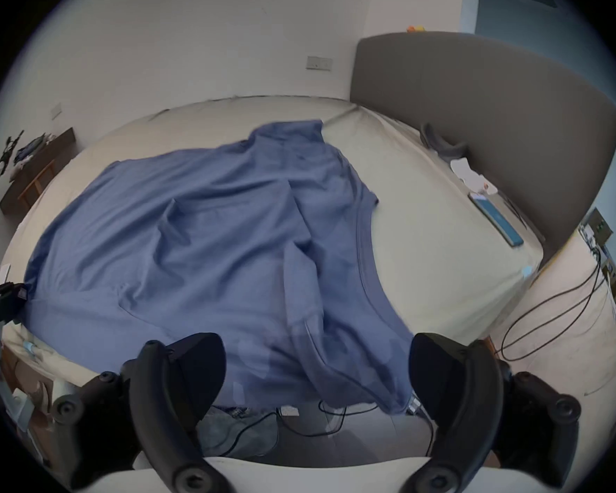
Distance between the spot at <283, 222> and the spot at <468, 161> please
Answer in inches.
~25.6 in
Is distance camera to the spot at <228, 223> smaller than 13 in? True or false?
True
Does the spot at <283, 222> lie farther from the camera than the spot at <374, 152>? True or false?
False
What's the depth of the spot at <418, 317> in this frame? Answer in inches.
~6.3 in
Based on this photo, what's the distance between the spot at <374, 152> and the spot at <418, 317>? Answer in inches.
~15.4 in
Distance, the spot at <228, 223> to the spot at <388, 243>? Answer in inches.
~7.4 in
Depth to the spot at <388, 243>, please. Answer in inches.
~8.8 in
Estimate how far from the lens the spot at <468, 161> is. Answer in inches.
~18.4 in
